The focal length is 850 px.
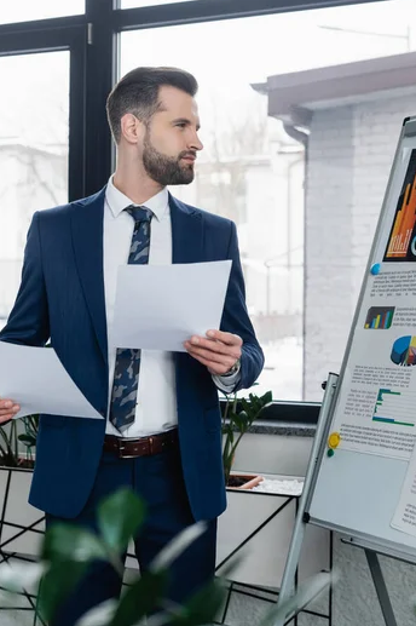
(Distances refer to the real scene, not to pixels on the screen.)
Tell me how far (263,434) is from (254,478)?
206 millimetres

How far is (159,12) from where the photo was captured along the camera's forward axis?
2931mm

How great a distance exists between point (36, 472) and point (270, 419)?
3.67 ft

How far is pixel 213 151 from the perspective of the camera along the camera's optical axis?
2.87 m

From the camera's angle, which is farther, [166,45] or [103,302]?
[166,45]

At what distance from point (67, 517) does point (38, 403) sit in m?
0.27

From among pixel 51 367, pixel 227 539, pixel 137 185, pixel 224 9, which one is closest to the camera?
pixel 51 367

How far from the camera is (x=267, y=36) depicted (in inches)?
111

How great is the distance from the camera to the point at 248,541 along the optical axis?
231cm

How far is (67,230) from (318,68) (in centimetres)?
124

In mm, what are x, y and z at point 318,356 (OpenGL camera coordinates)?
(356, -140, -2739)

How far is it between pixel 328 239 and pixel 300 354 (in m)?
0.38

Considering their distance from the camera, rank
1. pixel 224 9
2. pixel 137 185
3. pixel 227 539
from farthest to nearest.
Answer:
pixel 224 9 > pixel 227 539 > pixel 137 185

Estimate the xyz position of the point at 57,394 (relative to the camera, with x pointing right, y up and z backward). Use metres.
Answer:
(-0.29, -0.16, -1.65)

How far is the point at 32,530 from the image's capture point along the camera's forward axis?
2.56m

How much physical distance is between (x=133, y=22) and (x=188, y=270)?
175cm

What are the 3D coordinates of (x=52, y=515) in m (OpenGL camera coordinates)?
(-0.33, -0.43, -1.80)

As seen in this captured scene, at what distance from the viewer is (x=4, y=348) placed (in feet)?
5.22

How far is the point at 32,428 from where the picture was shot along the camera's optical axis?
2.79 meters

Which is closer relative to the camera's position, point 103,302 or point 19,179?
point 103,302

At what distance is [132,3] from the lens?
9.88 ft

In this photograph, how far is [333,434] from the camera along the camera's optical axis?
192 cm

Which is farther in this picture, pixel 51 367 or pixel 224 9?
pixel 224 9
